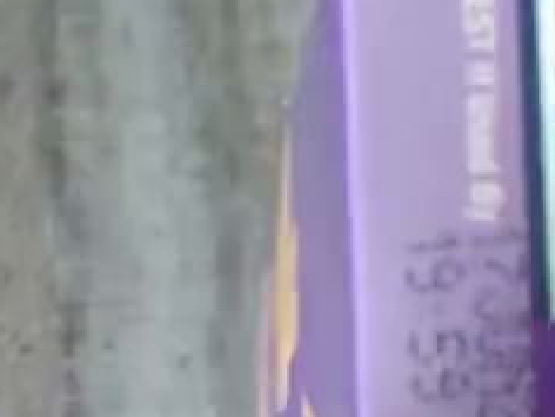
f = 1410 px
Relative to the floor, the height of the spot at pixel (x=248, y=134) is 0.0 centimetres.
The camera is 40.6 centimetres above the floor.
